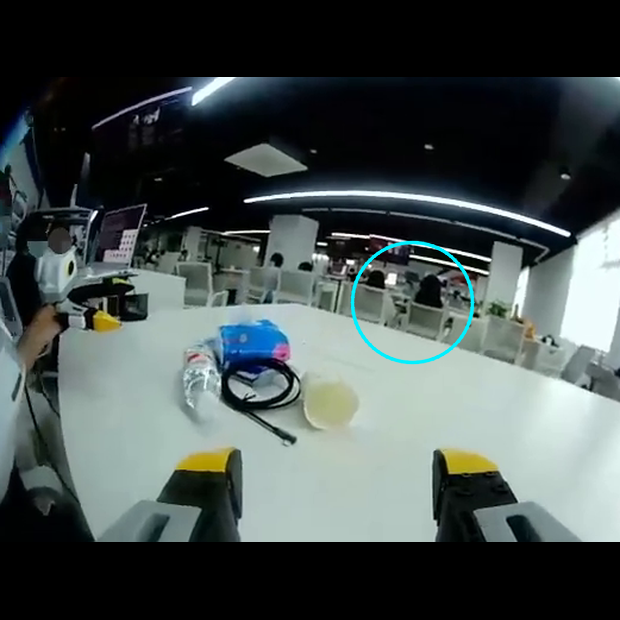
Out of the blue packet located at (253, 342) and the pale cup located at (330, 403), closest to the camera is the pale cup.
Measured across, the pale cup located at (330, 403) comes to 7.5 centimetres.
